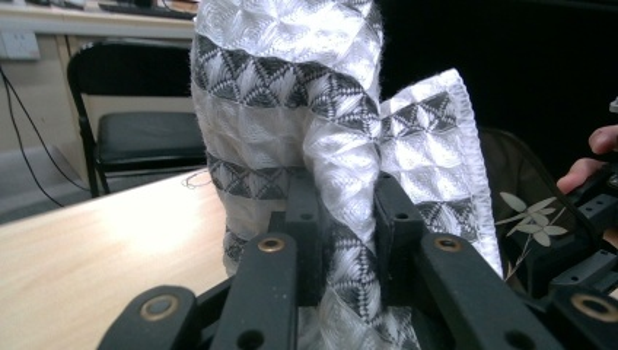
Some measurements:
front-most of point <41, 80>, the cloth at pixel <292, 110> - The cloth at pixel <292, 110>
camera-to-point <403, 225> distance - 7.5 centimetres
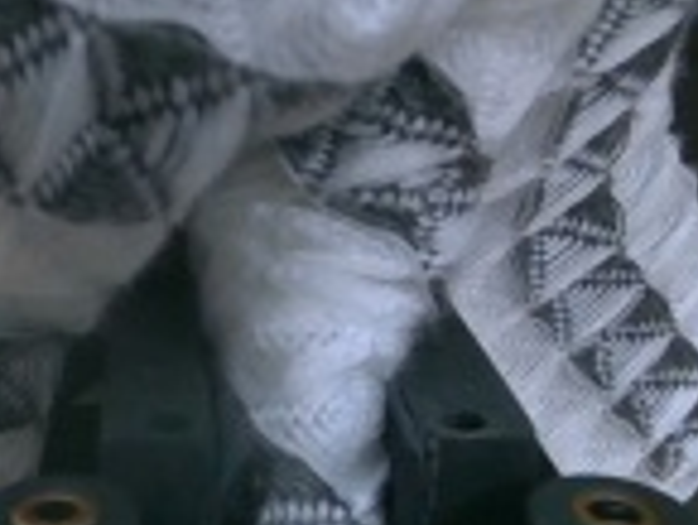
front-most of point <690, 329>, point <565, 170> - Point <565, 170>
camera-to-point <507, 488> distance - 8.0 centimetres
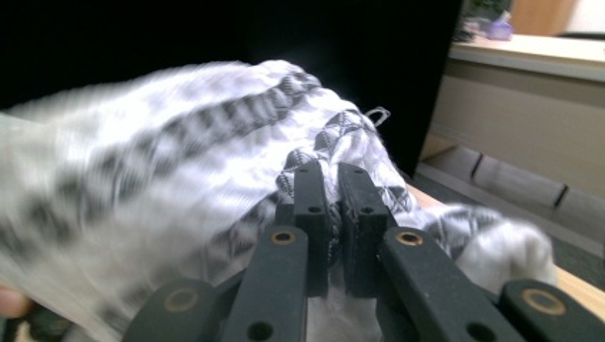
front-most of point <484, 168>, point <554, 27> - Point <484, 168>
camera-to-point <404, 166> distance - 143.9 centimetres
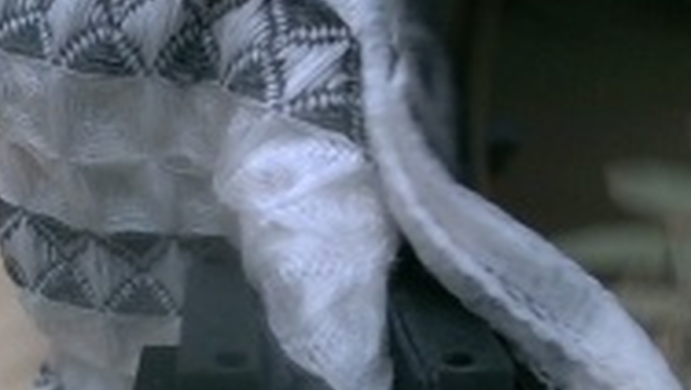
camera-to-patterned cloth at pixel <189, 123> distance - 9.0 centimetres
